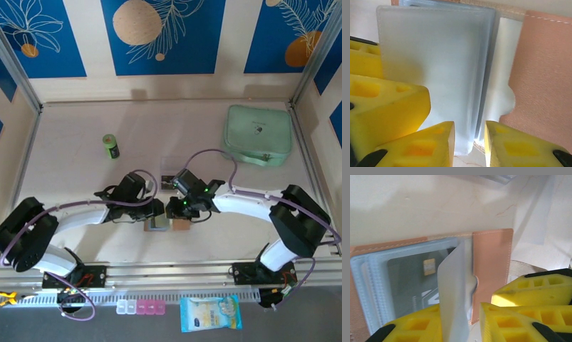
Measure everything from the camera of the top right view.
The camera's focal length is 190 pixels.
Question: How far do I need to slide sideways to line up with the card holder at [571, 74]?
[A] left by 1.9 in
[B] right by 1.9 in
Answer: [B] right by 1.9 in

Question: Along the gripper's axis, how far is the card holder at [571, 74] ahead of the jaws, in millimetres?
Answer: 8 mm

